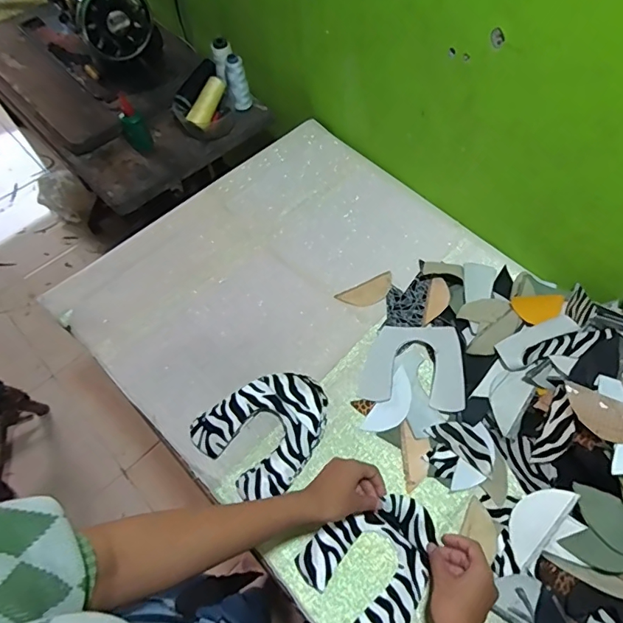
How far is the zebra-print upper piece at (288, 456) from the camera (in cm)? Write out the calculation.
Edge pixels: (212, 459), (308, 376)
True size ≈ 17.9 cm
Size in the image = √((308 - 212)² + (459 - 376)²) = 127 px
Focal length ≈ 470 px
Distance = focal length · true size / size in the image = 470 · 17.9 / 127 = 66.2 cm
